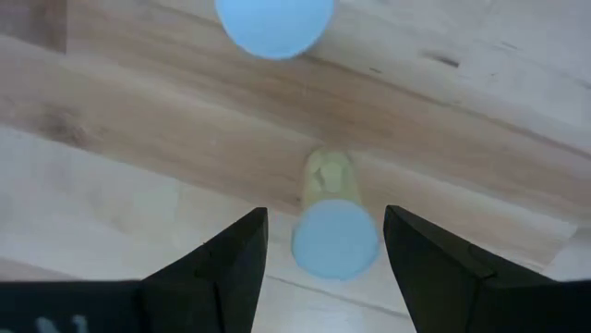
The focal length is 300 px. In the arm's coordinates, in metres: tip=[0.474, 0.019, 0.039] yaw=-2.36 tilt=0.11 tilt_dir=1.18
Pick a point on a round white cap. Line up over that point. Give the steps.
Round white cap: at (333, 230)
Where the gripper would land: (329, 220)
Gap right in the picture ≈ 0.001 m
Gap up in the picture ≈ 0.011 m, ignoring height (the point only appears below the landing spot because of the viewpoint)
Picture right, in the arm's axes = (cos(yaw), sin(yaw)) = (cos(-2.36), sin(-2.36)) = (-0.710, -0.704)
Picture up, in the arm's axes = (-sin(yaw), cos(yaw)) = (0.704, -0.710)
Move = gap right × picture right + gap up × picture up = 0.001 × (-0.710, -0.704) + 0.011 × (0.704, -0.710) = (0.007, -0.009) m
Goal = tip + move = (0.474, 0.019) + (0.007, -0.009) = (0.481, 0.010) m
Length of the move = √(0.007² + (-0.009)²) = 0.011 m
Already lined up (within 0.02 m)? 0.011 < 0.02, so yes
